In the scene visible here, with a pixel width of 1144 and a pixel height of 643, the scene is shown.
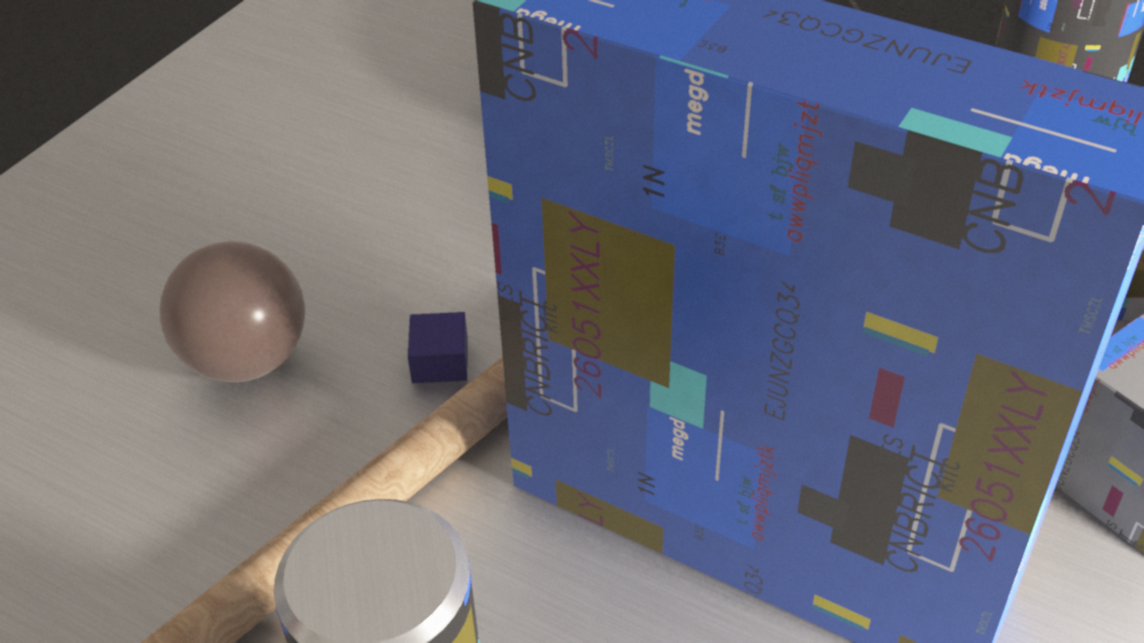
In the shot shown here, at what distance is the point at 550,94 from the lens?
454mm

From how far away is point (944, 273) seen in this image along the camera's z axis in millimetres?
414

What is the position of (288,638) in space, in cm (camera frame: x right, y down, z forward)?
(-9.5, 10.6, 44.3)

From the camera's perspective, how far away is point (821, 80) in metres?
0.407

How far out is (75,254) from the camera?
2.473 ft

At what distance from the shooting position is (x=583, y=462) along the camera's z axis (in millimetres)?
583

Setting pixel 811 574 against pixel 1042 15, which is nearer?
pixel 811 574

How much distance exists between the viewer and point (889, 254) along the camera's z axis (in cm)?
42.0

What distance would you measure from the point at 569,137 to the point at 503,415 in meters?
0.213

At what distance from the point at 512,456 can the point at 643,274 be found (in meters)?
0.157

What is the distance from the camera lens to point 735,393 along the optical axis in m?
0.501

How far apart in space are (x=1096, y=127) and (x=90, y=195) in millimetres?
598

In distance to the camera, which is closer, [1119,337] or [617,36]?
[617,36]

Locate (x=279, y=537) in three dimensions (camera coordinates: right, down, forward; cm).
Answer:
(-12.7, 9.4, 57.9)

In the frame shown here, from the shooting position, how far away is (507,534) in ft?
1.992

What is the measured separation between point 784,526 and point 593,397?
9.3 centimetres

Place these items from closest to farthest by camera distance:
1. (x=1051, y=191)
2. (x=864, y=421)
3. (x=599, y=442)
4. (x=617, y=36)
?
1. (x=1051, y=191)
2. (x=617, y=36)
3. (x=864, y=421)
4. (x=599, y=442)
